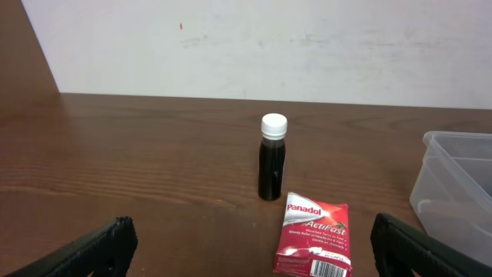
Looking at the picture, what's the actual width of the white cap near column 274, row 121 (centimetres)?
approx. 2.8 cm
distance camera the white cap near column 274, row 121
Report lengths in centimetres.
approx. 28.7 cm
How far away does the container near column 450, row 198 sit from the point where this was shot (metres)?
approx. 0.252 m
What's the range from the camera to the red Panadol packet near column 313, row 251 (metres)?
approx. 0.232 m
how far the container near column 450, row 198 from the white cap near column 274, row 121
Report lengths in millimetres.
approx. 197 mm
